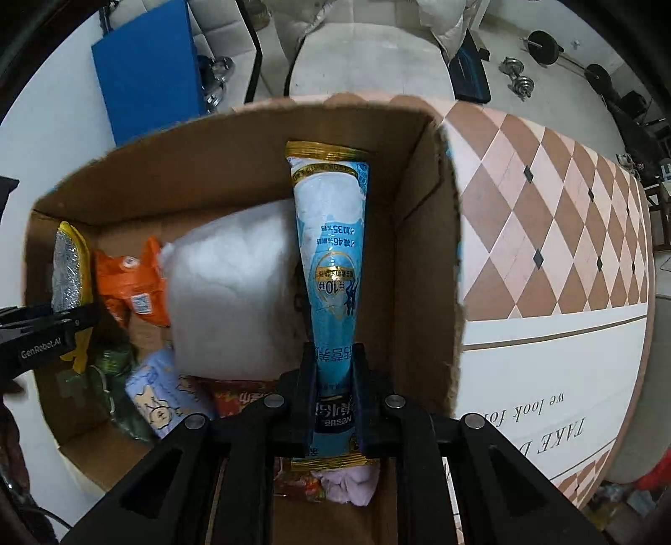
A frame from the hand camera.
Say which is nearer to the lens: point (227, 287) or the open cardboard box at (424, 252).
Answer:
the open cardboard box at (424, 252)
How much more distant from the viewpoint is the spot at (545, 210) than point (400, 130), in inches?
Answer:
~3.3 inches
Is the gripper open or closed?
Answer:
closed on a blue packet
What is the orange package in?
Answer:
a cardboard box
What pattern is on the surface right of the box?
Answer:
brown and pink diamonds
